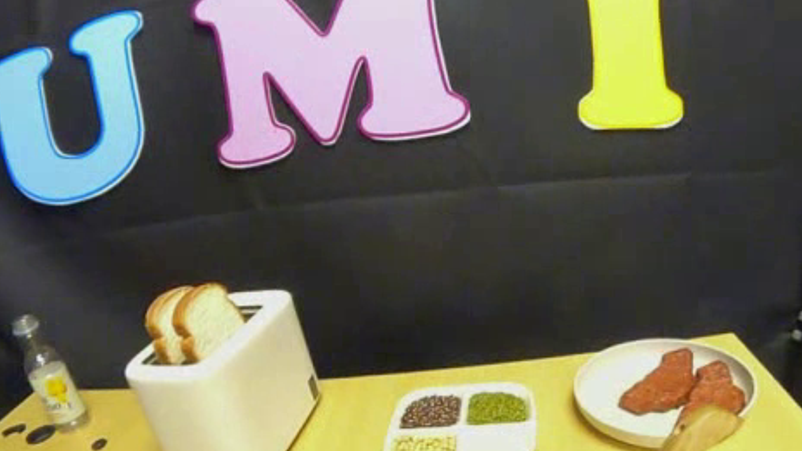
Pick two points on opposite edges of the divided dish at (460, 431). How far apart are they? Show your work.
Actual size ≈ 15.6 cm
Edge pixels: (385, 443), (538, 430)
Apparent size = sqrt((538 - 385)^2 + (443 - 430)^2) = 154 px
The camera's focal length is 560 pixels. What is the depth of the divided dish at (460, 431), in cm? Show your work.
Distance = focal length * actual size / apparent size = 560 * 15.6 / 154 = 56.7 cm
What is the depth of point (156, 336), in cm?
49.0
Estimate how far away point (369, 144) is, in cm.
71.3
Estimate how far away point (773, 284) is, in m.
0.842
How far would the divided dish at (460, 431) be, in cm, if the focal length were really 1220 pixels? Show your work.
Distance = focal length * actual size / apparent size = 1220 * 15.6 / 154 = 123.6 cm
